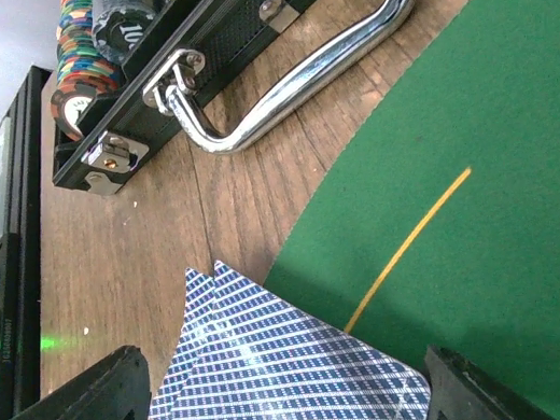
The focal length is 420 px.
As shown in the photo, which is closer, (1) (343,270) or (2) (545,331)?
(2) (545,331)

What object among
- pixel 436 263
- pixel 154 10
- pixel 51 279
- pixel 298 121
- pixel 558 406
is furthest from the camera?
pixel 51 279

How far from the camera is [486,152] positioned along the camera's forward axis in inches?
4.05

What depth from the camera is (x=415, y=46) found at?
0.126 meters

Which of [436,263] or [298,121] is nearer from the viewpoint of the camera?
[436,263]

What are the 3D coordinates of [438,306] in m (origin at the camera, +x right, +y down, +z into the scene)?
(0.039, 0.024, 0.102)

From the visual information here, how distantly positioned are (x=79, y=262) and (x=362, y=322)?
0.689ft

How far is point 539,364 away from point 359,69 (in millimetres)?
99

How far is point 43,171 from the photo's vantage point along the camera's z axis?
35.3 cm

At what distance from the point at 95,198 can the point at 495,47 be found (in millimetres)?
237

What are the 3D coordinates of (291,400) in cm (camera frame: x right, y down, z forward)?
(0.3, 5.3, 11.5)

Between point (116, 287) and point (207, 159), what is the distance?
90 millimetres

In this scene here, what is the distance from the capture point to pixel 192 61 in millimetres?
169

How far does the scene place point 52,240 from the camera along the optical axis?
30.4cm

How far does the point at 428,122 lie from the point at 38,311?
0.308 meters

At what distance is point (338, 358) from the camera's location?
0.106m

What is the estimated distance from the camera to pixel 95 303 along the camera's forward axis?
23.5 centimetres

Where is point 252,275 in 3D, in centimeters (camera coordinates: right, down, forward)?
(-1.0, 2.4, 15.3)

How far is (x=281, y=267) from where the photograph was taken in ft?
0.462

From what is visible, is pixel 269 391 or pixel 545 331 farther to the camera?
pixel 269 391

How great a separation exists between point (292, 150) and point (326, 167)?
0.019m

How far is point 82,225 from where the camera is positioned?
271mm

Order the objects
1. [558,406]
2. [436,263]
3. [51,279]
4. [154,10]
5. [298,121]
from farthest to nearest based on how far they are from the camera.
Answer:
[51,279] > [154,10] > [298,121] > [436,263] > [558,406]
